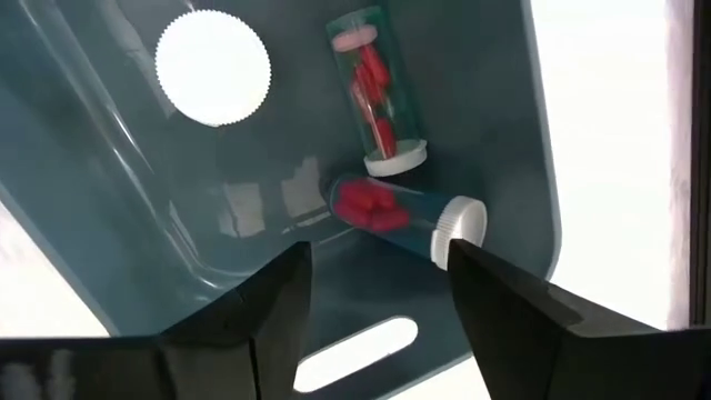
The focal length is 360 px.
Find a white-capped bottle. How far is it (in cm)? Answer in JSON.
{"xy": [213, 68], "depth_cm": 8.8}
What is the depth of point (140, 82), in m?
0.14
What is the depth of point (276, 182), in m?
0.16
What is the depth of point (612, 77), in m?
0.19
